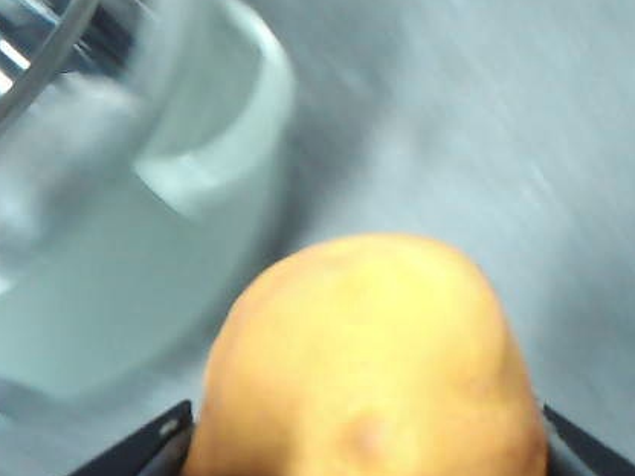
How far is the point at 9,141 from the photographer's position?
20.4 cm

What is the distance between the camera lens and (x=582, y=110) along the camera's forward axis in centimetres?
34.5

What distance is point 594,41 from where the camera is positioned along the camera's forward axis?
35.9cm

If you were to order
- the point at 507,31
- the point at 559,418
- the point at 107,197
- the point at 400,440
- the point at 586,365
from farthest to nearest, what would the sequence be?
the point at 507,31, the point at 586,365, the point at 107,197, the point at 559,418, the point at 400,440

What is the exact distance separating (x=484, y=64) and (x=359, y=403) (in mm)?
315

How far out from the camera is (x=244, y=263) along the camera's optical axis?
1.053ft

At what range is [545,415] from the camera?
0.12 meters

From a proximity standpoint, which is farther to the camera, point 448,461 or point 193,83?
point 193,83

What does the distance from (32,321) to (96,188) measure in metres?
0.06

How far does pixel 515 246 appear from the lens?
0.33 metres

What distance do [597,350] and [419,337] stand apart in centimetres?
23.6

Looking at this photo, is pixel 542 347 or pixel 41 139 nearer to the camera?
pixel 41 139

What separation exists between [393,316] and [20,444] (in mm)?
308

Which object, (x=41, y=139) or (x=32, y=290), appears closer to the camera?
(x=41, y=139)

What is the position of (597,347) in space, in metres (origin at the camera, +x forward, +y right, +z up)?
(0.298, 0.125, -0.049)

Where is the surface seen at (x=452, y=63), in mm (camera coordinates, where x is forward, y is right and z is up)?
(374, 73, 94)

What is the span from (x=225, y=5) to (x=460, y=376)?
0.671ft

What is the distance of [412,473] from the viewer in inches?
3.25

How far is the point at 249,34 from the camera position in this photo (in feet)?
0.83

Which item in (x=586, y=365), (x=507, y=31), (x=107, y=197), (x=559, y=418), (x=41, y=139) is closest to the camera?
(x=559, y=418)

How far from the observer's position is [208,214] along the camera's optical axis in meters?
0.28

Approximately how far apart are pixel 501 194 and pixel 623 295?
75 mm

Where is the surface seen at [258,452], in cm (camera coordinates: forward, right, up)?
(8.9, -0.8, -2.8)
